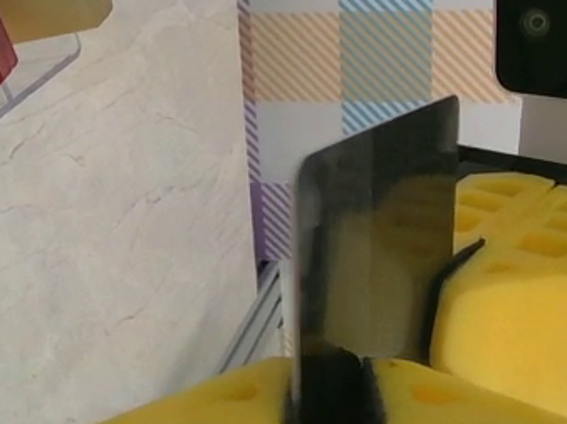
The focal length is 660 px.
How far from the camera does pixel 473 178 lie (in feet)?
0.534

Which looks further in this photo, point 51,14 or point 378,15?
point 378,15

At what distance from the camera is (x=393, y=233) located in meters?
0.091

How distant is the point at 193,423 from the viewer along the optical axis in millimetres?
73

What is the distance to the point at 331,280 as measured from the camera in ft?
0.250

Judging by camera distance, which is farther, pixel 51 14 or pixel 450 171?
pixel 51 14

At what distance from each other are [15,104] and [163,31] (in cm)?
15.8

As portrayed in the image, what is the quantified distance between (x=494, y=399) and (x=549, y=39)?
0.126 m

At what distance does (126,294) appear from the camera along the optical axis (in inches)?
15.91

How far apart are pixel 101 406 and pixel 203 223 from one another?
0.551 ft

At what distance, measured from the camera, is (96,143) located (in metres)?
0.359

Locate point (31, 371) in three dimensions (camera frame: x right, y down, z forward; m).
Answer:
(-0.116, 0.073, 0.322)

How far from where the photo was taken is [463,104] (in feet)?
2.009

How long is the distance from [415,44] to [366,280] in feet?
1.823

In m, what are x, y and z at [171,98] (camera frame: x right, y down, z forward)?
(-0.075, -0.077, 0.446)

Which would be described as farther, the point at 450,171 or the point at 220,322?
the point at 220,322

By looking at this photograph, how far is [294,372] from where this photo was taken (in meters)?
0.073
